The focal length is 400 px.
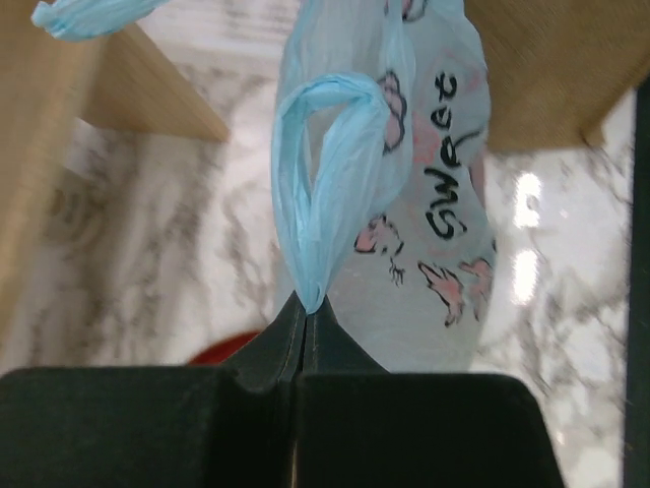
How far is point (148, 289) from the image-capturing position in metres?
0.462

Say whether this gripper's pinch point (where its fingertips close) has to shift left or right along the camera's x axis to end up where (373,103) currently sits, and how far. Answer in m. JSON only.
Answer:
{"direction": "right", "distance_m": 0.019}

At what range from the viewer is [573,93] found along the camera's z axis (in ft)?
1.164

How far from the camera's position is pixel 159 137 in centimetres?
50.1

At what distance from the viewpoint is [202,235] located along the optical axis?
463 millimetres

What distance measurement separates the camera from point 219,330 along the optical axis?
1.433 ft

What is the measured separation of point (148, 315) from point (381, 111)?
426 mm

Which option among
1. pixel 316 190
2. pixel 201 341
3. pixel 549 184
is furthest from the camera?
pixel 201 341

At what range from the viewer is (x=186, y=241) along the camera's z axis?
0.466 m

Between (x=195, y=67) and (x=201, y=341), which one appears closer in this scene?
(x=201, y=341)

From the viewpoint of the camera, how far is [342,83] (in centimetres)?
10.9

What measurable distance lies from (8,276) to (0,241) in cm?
2.3

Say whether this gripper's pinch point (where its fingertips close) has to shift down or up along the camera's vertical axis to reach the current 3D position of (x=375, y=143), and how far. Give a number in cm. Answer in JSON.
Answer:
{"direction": "up", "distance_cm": 4.9}

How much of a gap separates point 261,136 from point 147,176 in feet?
0.501

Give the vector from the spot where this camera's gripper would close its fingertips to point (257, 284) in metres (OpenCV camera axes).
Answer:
(-0.071, 0.020, 0.290)

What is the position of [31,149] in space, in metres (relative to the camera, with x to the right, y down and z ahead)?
(-0.195, -0.065, 0.259)

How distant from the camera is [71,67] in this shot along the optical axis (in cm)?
26.7

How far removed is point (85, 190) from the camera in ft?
1.644

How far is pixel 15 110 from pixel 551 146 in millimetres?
464

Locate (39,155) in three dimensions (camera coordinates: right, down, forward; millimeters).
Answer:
(-189, -61, 257)

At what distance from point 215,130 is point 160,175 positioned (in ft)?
0.313

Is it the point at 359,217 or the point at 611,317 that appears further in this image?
the point at 611,317

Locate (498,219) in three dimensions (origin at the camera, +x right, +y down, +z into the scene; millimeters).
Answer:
(175, -31, 406)

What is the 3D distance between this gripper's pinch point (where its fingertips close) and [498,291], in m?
0.301

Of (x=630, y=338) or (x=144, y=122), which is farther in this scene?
(x=144, y=122)

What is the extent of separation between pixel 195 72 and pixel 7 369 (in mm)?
432

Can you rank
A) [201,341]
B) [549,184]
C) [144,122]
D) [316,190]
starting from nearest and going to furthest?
[316,190], [549,184], [201,341], [144,122]
